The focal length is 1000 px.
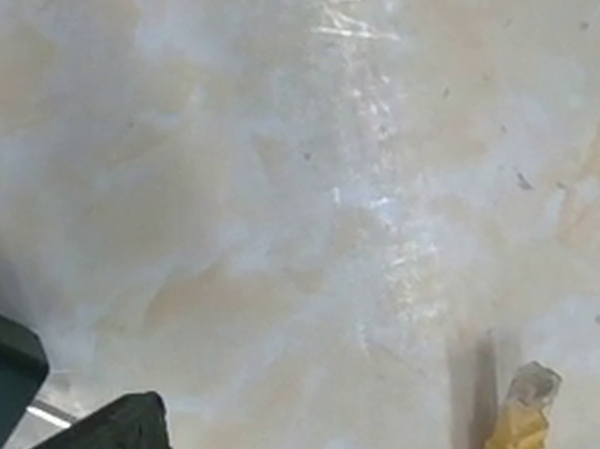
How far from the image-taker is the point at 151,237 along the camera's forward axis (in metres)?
0.217

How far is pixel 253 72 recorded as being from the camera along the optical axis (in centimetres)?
21.7

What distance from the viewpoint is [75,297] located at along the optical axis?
0.701 feet

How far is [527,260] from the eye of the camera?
24.9 cm

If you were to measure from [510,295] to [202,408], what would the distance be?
3.20 inches

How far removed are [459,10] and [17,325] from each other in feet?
0.387

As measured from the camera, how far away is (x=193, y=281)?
8.72 inches

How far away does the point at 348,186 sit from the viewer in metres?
0.229

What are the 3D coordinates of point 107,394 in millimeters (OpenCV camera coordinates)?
(-41, 37, 220)

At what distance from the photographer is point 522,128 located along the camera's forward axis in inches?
9.49

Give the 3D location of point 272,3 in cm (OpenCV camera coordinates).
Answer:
(-0.5, -4.6, 21.6)

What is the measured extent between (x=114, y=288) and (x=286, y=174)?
0.044 metres

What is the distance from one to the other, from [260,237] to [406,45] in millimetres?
54

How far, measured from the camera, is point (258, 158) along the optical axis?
0.725 feet

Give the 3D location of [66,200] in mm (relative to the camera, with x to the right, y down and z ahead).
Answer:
(-47, -4, 210)

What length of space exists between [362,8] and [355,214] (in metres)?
0.046

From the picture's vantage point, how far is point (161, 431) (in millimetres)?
151

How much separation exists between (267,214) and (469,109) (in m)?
0.054
